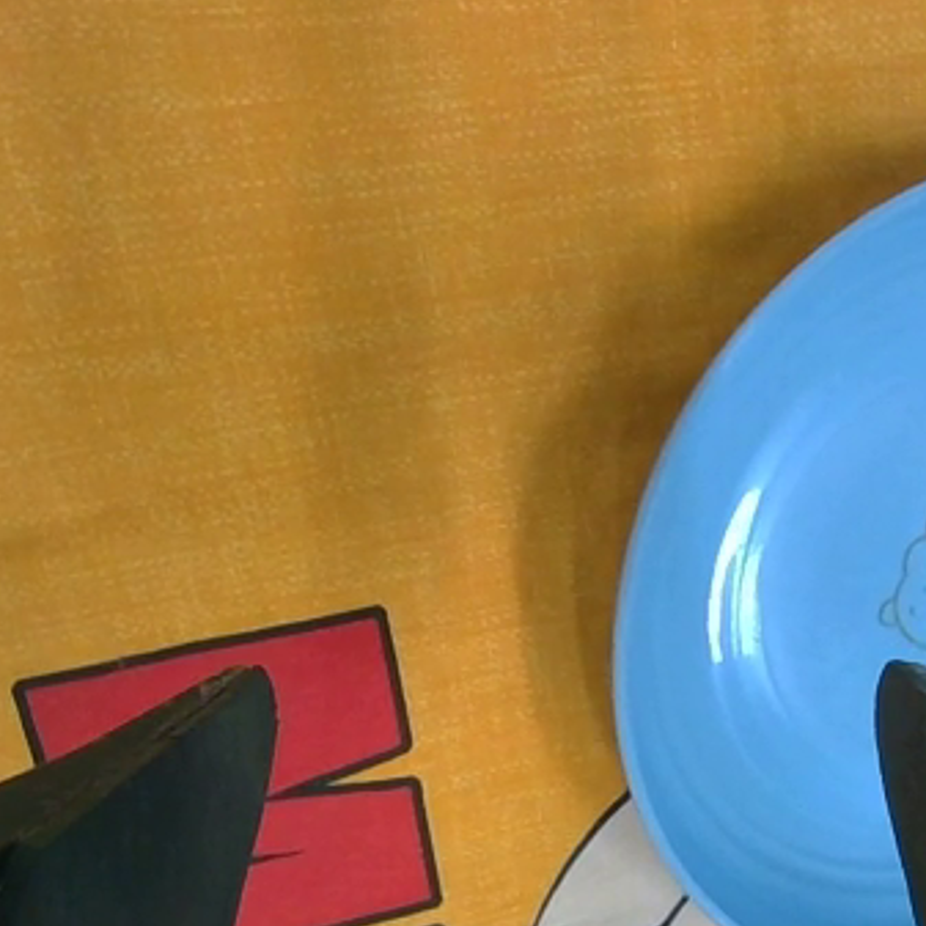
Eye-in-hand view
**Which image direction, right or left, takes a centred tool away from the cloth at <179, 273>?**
Right

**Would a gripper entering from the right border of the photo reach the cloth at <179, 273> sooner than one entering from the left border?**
No

